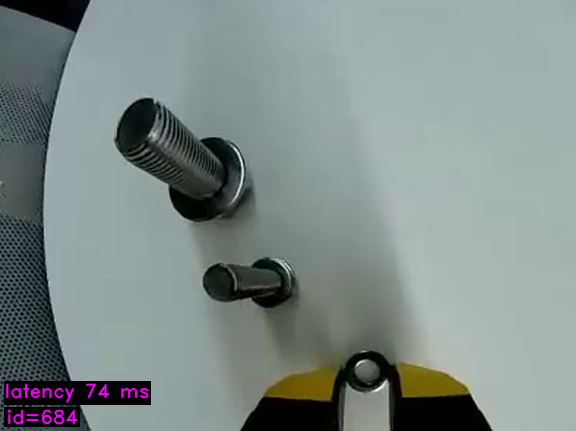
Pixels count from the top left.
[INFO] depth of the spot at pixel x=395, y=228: 0.128 m.
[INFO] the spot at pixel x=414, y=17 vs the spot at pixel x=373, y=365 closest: The spot at pixel x=373, y=365.
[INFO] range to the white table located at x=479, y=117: 0.130 m.
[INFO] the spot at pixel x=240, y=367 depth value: 0.128 m.
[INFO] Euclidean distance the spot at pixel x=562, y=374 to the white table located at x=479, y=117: 0.146 m.
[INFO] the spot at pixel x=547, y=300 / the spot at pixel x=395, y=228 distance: 0.088 m.
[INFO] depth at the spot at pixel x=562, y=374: 0.095 m.
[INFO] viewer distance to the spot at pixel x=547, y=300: 0.106 m.
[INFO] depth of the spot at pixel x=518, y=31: 0.137 m.
